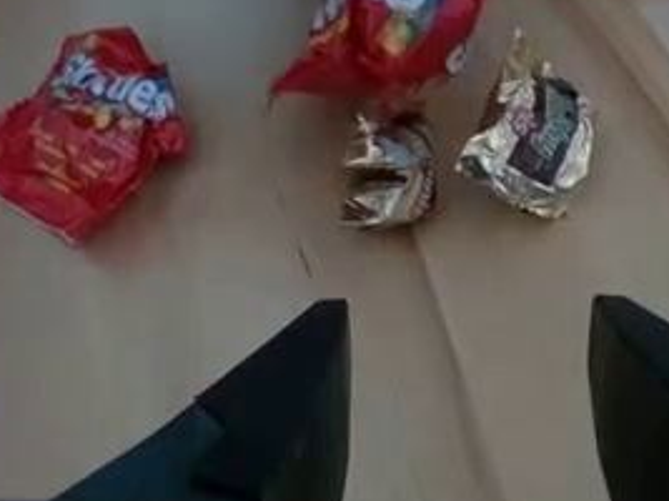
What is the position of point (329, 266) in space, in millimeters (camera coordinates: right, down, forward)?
(-1, 4, 226)

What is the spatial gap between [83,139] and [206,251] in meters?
0.056

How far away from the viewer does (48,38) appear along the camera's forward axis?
31.0 centimetres

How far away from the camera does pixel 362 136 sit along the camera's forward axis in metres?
0.225

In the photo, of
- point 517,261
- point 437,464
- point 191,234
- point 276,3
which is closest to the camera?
point 437,464

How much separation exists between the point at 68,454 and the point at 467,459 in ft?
0.328

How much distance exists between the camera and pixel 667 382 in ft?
0.254

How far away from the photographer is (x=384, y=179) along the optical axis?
0.222m

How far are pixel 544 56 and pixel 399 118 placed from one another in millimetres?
60

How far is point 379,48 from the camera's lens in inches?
8.11

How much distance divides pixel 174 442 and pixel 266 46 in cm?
22.9

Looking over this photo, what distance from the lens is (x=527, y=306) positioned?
20.7 cm

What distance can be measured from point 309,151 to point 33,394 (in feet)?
0.339

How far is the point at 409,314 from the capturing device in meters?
0.213

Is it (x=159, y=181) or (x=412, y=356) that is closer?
(x=412, y=356)

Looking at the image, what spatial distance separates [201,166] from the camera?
25.6 centimetres

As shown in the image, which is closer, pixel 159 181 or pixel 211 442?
pixel 211 442

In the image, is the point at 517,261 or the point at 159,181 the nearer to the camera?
the point at 517,261

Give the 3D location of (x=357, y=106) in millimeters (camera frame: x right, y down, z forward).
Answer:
(7, -46, 256)

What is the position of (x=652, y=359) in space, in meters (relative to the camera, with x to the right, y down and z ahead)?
(0.033, 0.011, 0.083)

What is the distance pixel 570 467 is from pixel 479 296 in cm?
4.8

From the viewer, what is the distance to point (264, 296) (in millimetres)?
225

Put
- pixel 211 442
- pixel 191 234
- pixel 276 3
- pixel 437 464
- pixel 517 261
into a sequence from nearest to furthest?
1. pixel 211 442
2. pixel 437 464
3. pixel 517 261
4. pixel 191 234
5. pixel 276 3
